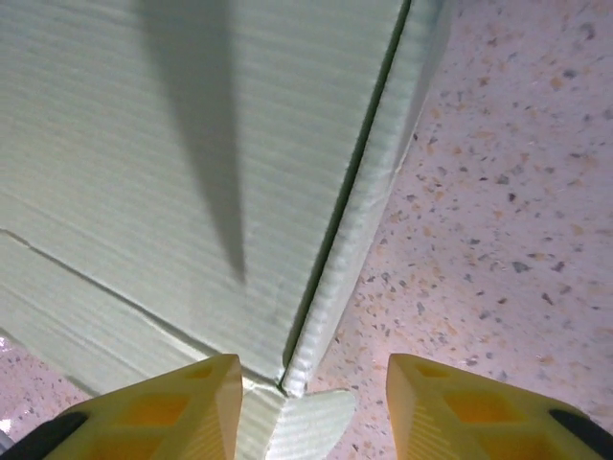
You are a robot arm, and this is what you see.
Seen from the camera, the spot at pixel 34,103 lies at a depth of 115 mm.
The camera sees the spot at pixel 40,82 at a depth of 113 mm.
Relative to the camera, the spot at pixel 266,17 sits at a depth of 83 mm.
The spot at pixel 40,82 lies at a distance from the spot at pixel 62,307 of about 72 mm.
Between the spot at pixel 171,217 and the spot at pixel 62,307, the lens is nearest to the spot at pixel 171,217.
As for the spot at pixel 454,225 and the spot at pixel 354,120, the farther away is the spot at pixel 454,225.
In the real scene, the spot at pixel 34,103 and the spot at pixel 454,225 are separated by 135 mm, point to point.
